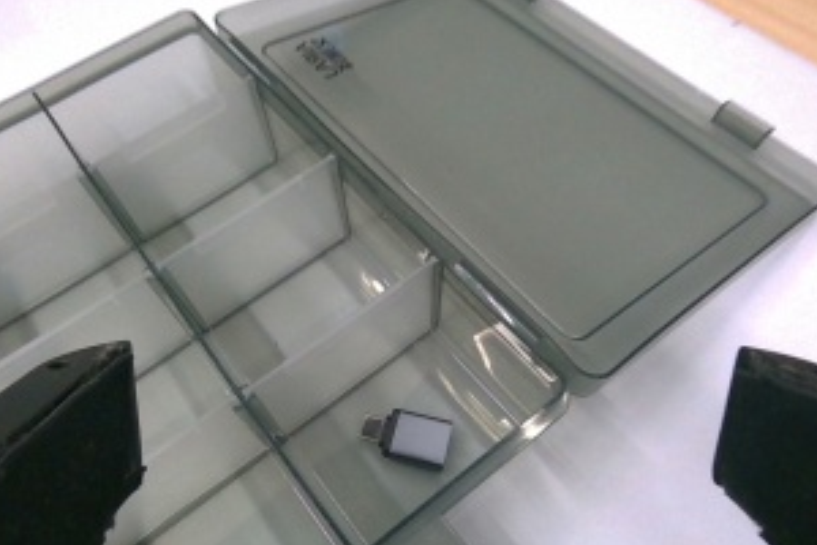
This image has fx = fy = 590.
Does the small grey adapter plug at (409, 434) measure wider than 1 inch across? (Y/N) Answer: N.
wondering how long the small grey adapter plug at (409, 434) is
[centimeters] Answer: 2.5 centimeters.
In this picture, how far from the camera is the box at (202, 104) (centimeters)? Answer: 19.6 centimeters.
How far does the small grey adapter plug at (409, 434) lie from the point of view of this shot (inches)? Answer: 6.9 inches.
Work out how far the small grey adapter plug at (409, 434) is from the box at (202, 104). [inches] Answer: 5.0 inches.
